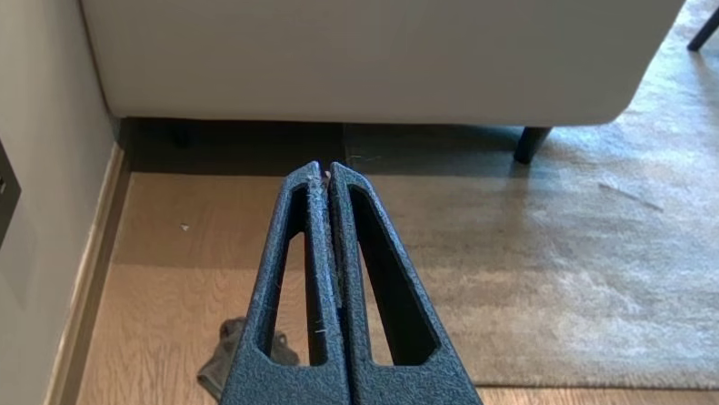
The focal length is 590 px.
What's the range from the camera to point (442, 297)? Roughly is fine. Don't use digits. ninety-four centimetres
What's the range from the camera to point (357, 53)? Roughly is fine. Don't use digits. eighty-nine centimetres
What's the range from the camera to point (120, 372)? Roughly is fine. Don't use digits. seventy-nine centimetres
What's the range from the camera to point (250, 126)? Roughly is fine. Don't use digits. one hundred sixteen centimetres
